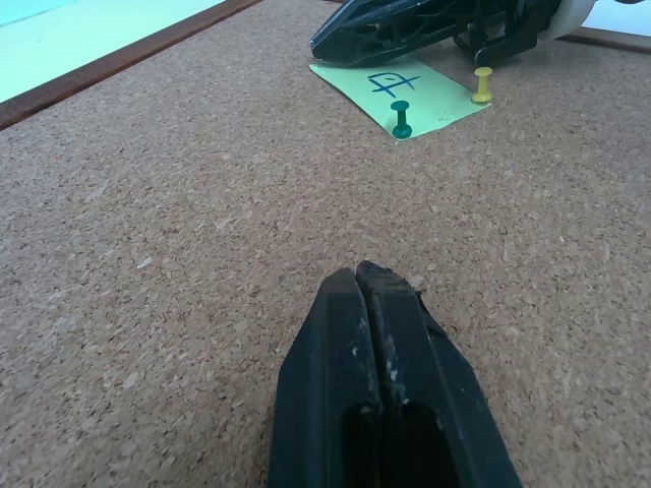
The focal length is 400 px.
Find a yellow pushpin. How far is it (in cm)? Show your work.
Position in the image: (483, 84)
Edge pixels: (482, 67), (482, 103)
Apparent size = 103 - 67 = 36 px
Actual size ≈ 1.4 cm
Depth = focal length · actual size / apparent size = 400 · 1.4 / 36 = 15.6 cm
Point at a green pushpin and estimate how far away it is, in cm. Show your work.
Position in the image: (401, 119)
Edge pixels: (400, 100), (402, 138)
Apparent size = √((402 - 400)² + (138 - 100)²) = 38 px
Actual size ≈ 1.4 cm
Depth = focal length · actual size / apparent size = 400 · 1.4 / 38 = 14.7 cm
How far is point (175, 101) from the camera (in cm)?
17.8
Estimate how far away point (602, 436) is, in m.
0.081
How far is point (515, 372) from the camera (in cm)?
9.1
